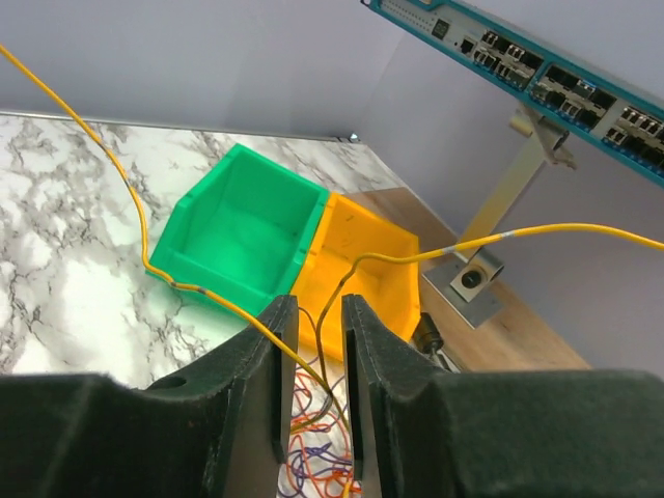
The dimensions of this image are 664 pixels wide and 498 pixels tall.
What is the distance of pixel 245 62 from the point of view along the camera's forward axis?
63.3 cm

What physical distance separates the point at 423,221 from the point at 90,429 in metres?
0.668

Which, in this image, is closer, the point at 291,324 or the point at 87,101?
the point at 291,324

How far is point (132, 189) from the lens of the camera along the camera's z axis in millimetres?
444

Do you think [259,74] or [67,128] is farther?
[259,74]

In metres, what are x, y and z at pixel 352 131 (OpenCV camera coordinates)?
(0.038, -0.260, 0.882)

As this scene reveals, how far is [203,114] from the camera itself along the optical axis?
657 mm

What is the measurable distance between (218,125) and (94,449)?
2.344ft

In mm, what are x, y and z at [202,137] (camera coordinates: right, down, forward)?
(-193, -166, 593)

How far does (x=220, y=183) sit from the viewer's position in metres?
0.430

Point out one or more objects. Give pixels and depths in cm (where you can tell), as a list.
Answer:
- yellow cable [560,226]
- green bin [244,233]: 47.7 cm
- yellow bin [368,259]: 51.3 cm

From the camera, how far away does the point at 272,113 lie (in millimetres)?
733

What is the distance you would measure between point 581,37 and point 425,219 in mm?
334

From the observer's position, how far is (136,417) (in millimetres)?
39

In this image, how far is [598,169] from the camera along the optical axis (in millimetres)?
562

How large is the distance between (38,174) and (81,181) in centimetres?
3.7

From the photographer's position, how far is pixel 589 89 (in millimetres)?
311

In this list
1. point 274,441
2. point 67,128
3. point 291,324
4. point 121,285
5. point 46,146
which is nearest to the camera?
point 274,441
